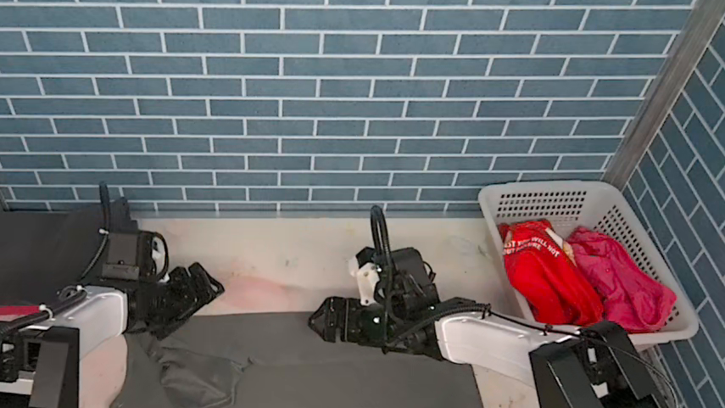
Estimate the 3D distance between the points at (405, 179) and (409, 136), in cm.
10.6
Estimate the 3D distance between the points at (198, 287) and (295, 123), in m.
0.366
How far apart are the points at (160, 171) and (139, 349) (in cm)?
35.2
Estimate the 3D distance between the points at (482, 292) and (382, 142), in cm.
32.8
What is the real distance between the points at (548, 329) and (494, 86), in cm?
58.4
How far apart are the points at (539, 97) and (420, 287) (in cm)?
48.6
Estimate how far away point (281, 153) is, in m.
1.158
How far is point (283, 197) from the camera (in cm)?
124.6
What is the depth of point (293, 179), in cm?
120.7
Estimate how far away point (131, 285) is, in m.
0.786
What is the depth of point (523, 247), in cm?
99.1
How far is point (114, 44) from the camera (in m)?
0.986
